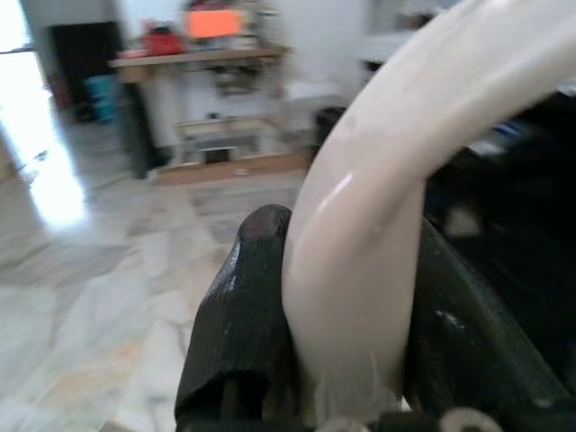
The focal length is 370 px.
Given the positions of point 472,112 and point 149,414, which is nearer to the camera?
point 472,112

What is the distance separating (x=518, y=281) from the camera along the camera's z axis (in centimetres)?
86.3

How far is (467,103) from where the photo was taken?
68 mm

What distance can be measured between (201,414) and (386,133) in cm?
7.2

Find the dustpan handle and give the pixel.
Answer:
[370,233]

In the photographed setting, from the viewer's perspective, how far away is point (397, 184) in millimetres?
79

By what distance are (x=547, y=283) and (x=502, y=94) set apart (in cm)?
99.2

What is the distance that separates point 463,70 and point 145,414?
1.016 metres

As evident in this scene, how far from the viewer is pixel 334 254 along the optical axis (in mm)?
80

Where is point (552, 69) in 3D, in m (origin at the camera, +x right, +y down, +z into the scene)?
(0.045, -0.024, 0.062)

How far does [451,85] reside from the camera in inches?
2.75

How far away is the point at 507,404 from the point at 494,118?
0.194 ft

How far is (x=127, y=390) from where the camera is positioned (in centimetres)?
91.7

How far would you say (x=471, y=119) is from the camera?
70 millimetres

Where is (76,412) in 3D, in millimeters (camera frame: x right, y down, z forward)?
(-516, 487, 877)

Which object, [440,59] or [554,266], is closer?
[440,59]

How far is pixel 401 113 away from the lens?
0.077 m
